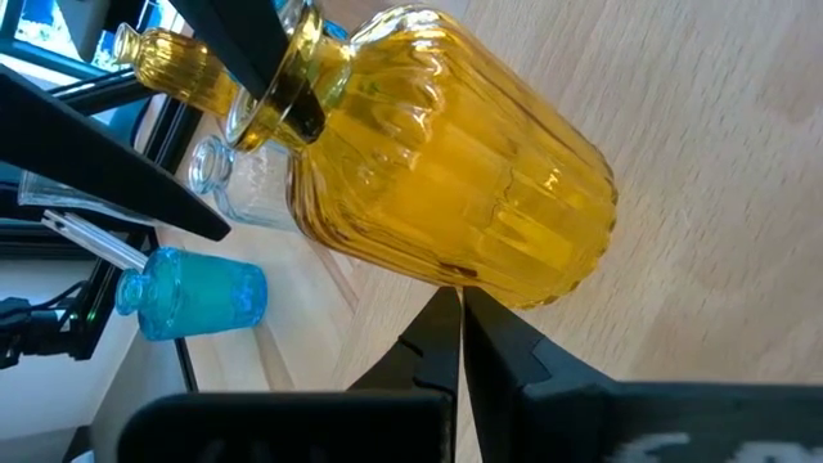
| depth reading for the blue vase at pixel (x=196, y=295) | 0.31m |
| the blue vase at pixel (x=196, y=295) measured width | 0.06m |
